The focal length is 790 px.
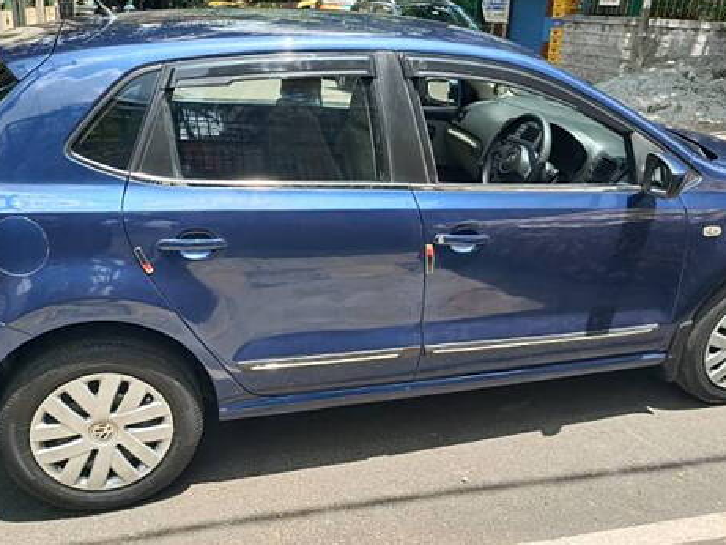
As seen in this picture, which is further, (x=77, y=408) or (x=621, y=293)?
(x=621, y=293)

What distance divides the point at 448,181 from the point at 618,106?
30.4 inches

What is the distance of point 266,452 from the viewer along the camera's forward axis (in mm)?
3332

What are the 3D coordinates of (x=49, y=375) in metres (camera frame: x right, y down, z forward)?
(-1.07, 0.35, 2.67)

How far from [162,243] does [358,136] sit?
84cm

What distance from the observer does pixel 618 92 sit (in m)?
12.2

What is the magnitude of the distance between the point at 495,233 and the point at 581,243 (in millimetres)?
405

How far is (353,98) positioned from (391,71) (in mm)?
174

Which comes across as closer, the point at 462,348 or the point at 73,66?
the point at 73,66

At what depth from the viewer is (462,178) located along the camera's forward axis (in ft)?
11.7

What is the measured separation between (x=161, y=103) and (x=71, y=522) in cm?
154

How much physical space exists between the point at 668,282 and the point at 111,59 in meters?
2.42

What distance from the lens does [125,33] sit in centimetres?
299

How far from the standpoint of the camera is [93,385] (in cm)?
274

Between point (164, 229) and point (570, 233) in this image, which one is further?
point (570, 233)

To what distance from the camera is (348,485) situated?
312 centimetres

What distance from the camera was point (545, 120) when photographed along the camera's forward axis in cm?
370

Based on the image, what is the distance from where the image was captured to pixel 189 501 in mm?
2989

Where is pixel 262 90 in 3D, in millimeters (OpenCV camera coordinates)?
(-370, -666, 2907)

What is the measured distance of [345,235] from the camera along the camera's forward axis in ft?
9.36

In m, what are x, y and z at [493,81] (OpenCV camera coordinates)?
(0.51, -0.75, 3.12)
